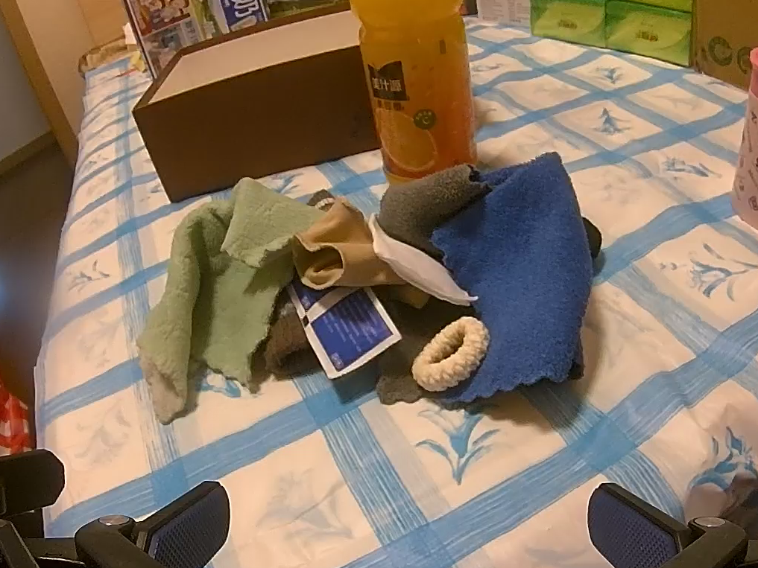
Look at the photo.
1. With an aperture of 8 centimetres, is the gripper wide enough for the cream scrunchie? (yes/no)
Yes.
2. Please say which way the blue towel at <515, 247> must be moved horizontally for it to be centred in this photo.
left
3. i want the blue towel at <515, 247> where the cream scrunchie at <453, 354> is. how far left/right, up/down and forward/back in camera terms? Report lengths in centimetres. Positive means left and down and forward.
[3.8, 6.5, 0.6]
